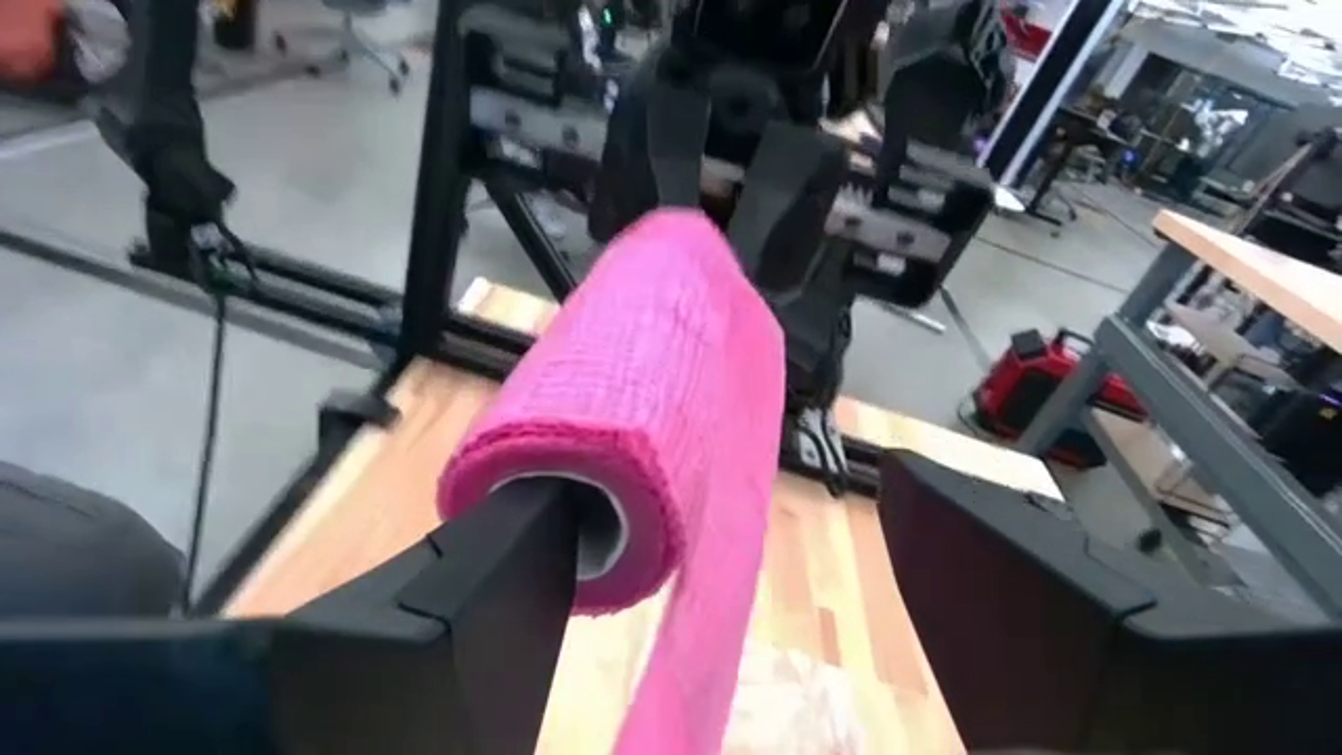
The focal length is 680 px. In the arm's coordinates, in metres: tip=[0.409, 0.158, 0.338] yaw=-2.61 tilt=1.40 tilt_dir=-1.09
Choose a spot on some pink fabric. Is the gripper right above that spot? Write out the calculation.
Pink fabric: at (636, 407)
Going straight down, the gripper lands: below the image
Gap right in the image ≈ -0.019 m
Gap up in the image ≈ -0.001 m
Image right, in the arm's axes = (cos(yaw), sin(yaw)) = (cos(-2.61), sin(-2.61)) = (-0.862, -0.507)
Image up, in the arm's axes = (-sin(yaw), cos(yaw)) = (0.507, -0.862)
Move = gap right · image right + gap up · image up = -0.019 · (-0.862, -0.507) + (-0.001) · (0.507, -0.862) = (0.016, 0.010) m
New position = tip + move = (0.409, 0.158) + (0.016, 0.010) = (0.425, 0.168) m
Distance to move = √(0.016² + 0.010²) = 0.019 m
Lined up (within 0.02 m)? 0.019 < 0.02, so yes
